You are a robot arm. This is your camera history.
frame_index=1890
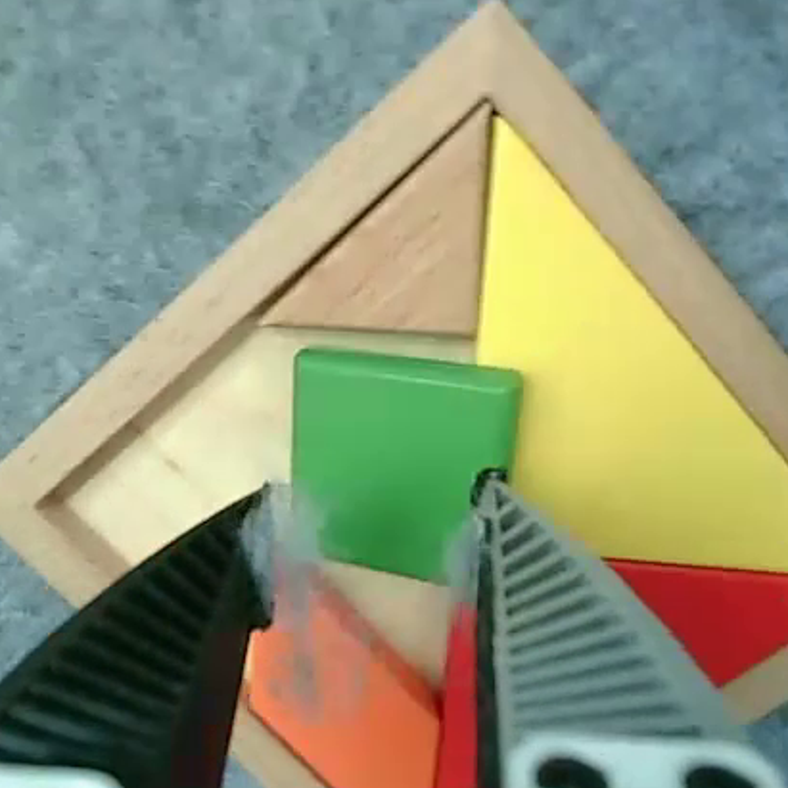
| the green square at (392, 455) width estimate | 3.0 centimeters |
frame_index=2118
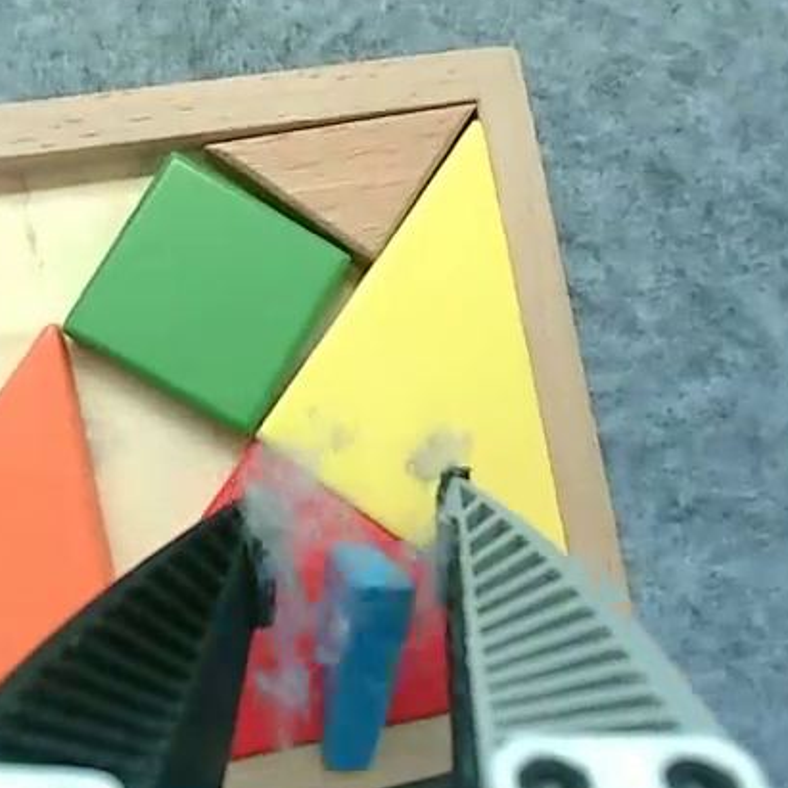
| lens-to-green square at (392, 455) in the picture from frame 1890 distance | 13.8 centimeters |
